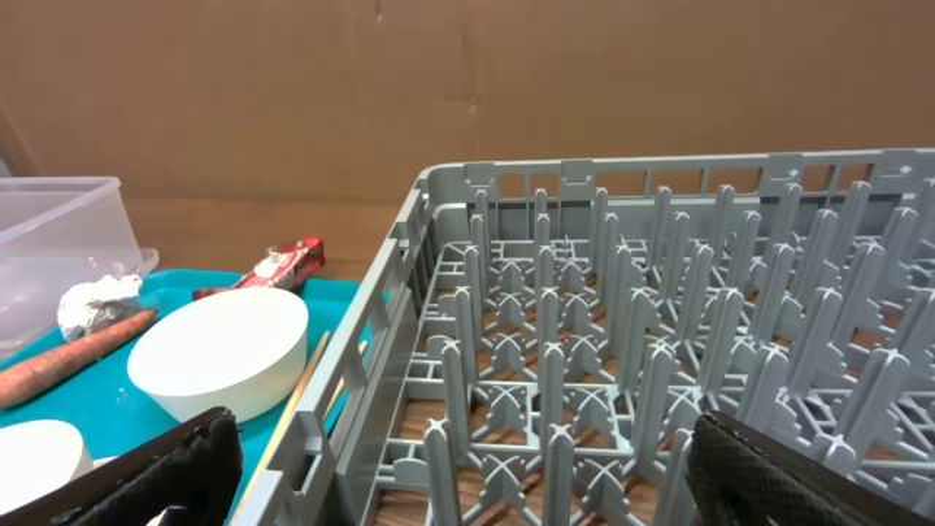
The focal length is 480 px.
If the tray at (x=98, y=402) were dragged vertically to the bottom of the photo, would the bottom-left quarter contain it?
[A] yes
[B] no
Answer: [A] yes
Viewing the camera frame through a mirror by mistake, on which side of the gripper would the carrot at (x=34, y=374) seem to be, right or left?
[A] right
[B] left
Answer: [A] right
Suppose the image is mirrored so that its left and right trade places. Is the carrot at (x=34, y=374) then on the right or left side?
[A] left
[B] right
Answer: [B] right
